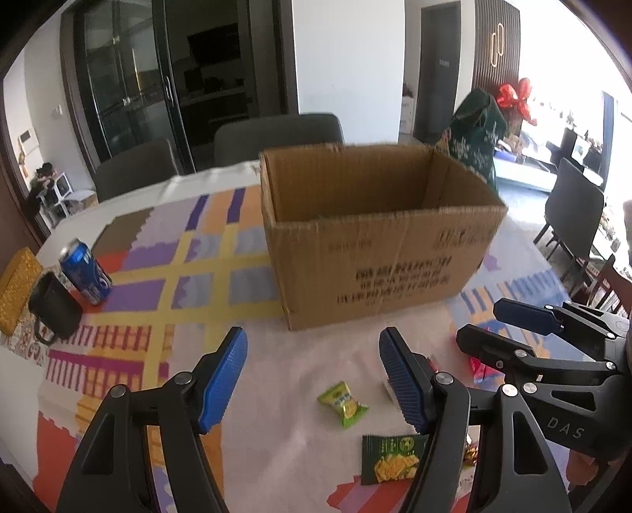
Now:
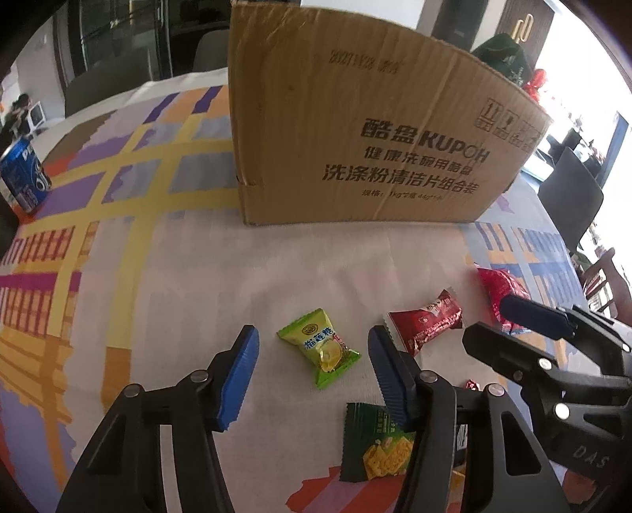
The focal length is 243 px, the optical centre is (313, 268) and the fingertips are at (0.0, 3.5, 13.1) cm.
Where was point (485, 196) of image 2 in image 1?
[460, 278]
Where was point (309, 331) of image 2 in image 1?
[336, 395]
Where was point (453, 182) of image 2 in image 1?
[428, 282]
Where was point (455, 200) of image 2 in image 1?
[435, 289]
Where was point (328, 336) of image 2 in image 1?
[347, 398]
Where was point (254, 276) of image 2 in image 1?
[300, 364]
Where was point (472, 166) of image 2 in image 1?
[440, 268]
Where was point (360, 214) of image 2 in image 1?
[366, 313]
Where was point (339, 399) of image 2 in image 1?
[357, 434]
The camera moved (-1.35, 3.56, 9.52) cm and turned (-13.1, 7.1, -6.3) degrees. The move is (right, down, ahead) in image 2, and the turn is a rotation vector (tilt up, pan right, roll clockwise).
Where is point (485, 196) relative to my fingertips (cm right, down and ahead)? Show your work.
Same point in image 1: (460, 278)
Lens distortion: too large to triangulate
Depth: about 17.4 cm
Right of the camera: about 15.7 cm
Down from the camera: about -6.6 cm
From the fingertips = (right, down, depth) - fingertips = (15.7, -6.6, 17.4) - (0.0, 3.5, 13.1) = (15.7, -10.1, 4.3) cm
Is that point where the fingertips would close? no
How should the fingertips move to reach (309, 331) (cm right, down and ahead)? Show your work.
Same point in image 1: (336, 395)
Lens distortion: too large to triangulate
Depth: about 13.6 cm
Right of the camera = (x - centre x) * depth / focal length = (309 - 313) * 13.6 / 243 = -0.2 cm
Down from the camera = (y - centre y) * depth / focal length = (331 - 268) * 13.6 / 243 = 3.5 cm
From the fingertips = (right, down, depth) - fingertips = (-0.2, 3.5, 13.6) - (0.0, 3.5, 13.1) = (-0.2, 0.0, 0.5) cm
Is that point where the fingertips would close? yes
